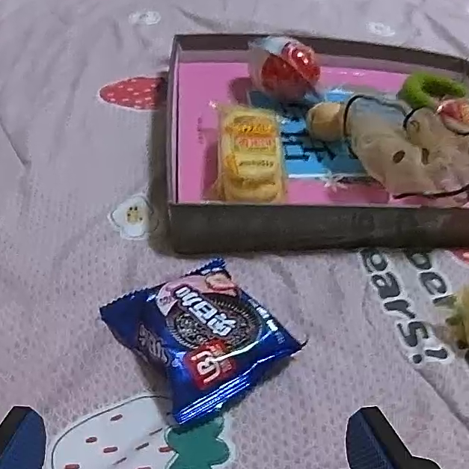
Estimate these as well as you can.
[request] Which one, the tan pouch or the blue cookie packet at <204, 339>, is not the rightmost of the two?
[reply] the blue cookie packet
[request] If the tan pouch were moved halfway toward the yellow cake packet at <250, 145>, would it then be left of the yellow cake packet at <250, 145> in the camera's view?
[reply] no
[request] Suppose a calibration error shifted a marker from the red egg toy to the blue cookie packet at <204, 339>. In which direction is the shift, right or left?
[reply] left
